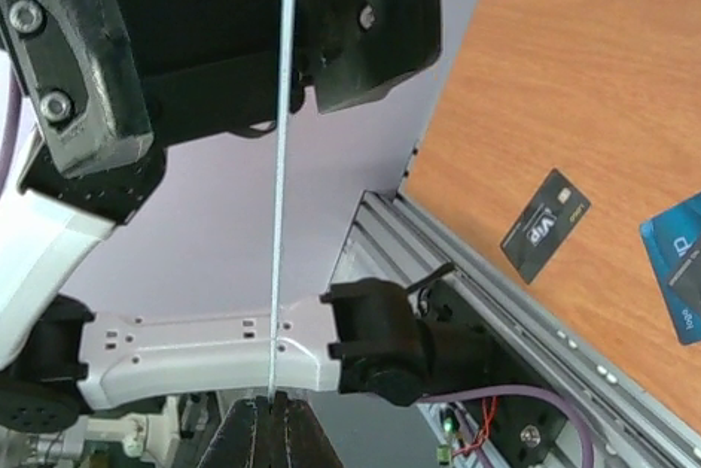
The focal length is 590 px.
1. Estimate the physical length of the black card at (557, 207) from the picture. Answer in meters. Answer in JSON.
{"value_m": 0.082}
